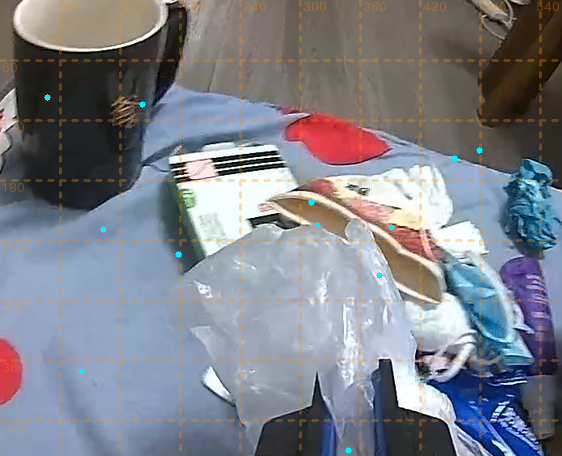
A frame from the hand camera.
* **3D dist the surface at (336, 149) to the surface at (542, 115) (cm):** 92.5
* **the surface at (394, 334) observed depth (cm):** 14.3
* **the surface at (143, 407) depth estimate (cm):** 22.1
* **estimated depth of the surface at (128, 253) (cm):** 27.3
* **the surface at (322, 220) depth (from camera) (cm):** 24.4
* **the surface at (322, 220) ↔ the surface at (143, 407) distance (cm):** 12.6
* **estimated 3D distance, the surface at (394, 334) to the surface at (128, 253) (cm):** 17.8
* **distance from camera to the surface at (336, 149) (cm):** 37.0
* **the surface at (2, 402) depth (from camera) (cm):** 20.1
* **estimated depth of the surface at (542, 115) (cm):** 106.0
